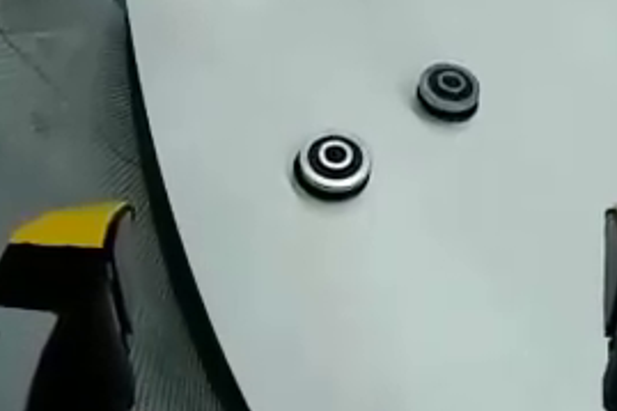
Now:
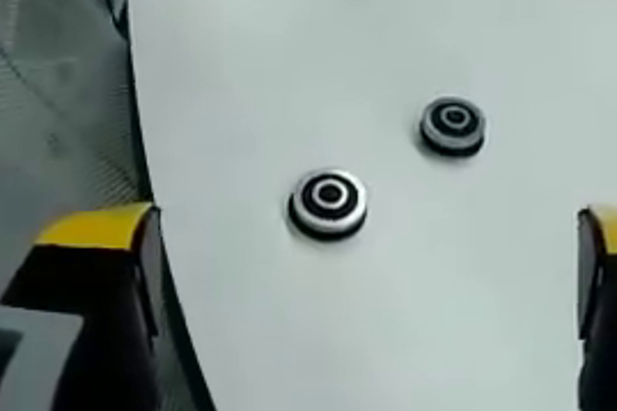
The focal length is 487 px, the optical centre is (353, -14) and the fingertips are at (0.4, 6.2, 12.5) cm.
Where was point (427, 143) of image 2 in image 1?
[424, 107]
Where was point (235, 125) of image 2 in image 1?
[235, 89]
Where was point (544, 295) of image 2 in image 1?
[543, 257]
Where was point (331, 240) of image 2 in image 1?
[337, 200]
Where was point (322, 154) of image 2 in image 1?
[322, 118]
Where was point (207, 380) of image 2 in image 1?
[220, 339]
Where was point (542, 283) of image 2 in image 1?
[540, 246]
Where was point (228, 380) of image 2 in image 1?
[241, 339]
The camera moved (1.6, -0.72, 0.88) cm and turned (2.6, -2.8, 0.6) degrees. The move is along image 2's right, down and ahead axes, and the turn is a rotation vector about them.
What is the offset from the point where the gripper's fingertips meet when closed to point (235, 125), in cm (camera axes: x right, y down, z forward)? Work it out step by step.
Same point in image 1: (235, 89)
Lens distortion: too large to triangulate
Depth ≈ 31.2 cm
Right of the camera ≈ -8.0 cm
Down from the camera ≈ 9.3 cm
From the fingertips = (right, down, depth) − fingertips = (-8.0, 9.3, 31.2) − (0.4, 6.2, 12.5) = (-8.4, 3.1, 18.7) cm
Would closing now pinch that exact spot? no
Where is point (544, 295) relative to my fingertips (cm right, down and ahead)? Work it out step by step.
Same point in image 1: (543, 257)
Lens distortion: too large to triangulate
Depth ≈ 21.2 cm
Right of the camera ≈ 10.4 cm
Down from the camera ≈ 16.8 cm
From the fingertips = (right, down, depth) − fingertips = (10.4, 16.8, 21.2) − (0.4, 6.2, 12.5) = (10.0, 10.6, 8.7) cm
Would closing now pinch that exact spot? no
